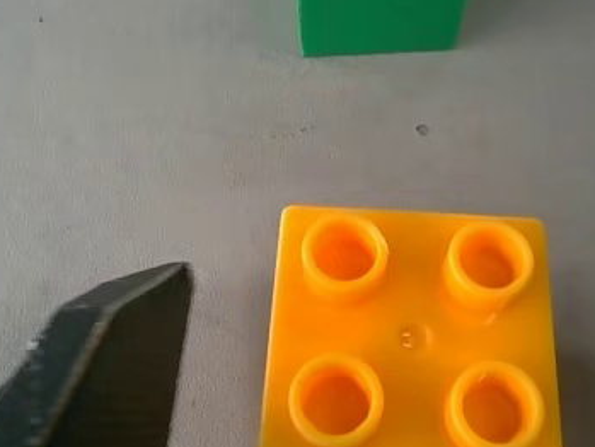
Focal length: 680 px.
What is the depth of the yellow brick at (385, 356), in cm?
8.9
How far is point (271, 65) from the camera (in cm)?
13.4
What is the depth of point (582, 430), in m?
0.10
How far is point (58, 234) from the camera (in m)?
0.12
